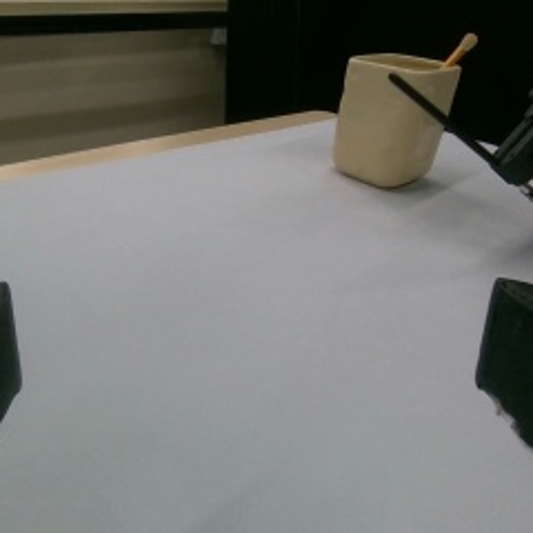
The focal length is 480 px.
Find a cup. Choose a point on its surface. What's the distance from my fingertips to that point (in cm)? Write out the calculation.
Where the fingertips would meet: pixel (241, 298), depth ~ 11.4 cm
Cup: pixel (387, 134), depth ~ 44.1 cm
Ahead = object depth - fingertip depth = 44.1 - 11.4 = 32.7 cm
Right of the fingertips ~ 16.2 cm
Down from the fingertips ~ -12.9 cm
Straight-line distance = sqrt(ahead**2 + right**2 + down**2) = sqrt(32.7**2 + 16.2**2 + (-12.9)**2) = 38.7 cm
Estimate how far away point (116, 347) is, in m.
0.263
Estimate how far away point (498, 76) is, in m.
0.900
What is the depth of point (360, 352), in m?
0.268
